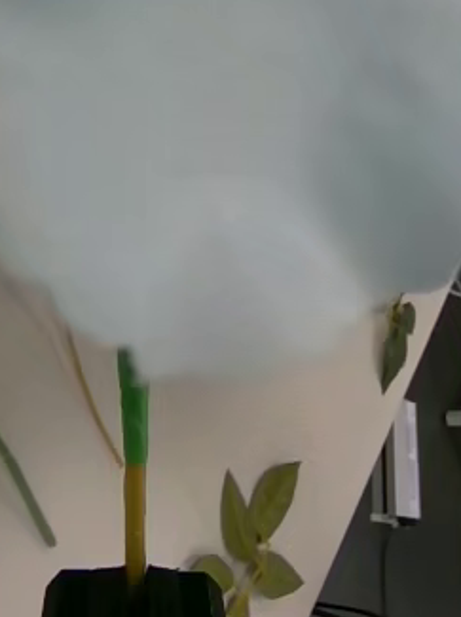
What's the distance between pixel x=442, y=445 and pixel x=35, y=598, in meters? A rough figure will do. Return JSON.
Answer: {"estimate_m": 2.81}
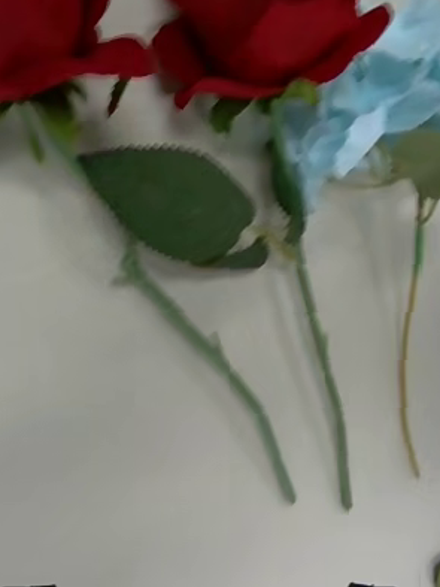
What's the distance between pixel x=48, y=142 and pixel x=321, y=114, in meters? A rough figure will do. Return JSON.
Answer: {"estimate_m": 0.12}
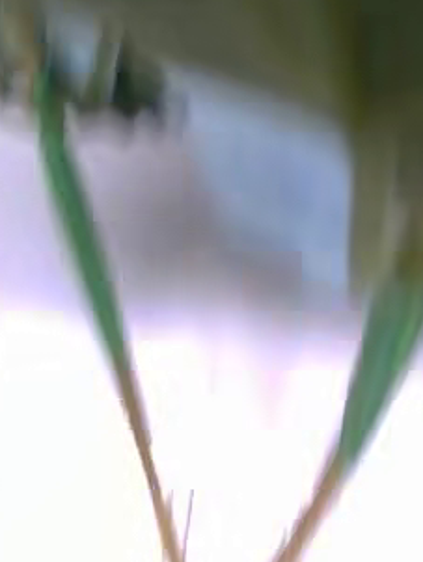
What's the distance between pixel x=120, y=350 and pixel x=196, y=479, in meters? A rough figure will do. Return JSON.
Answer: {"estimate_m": 0.03}
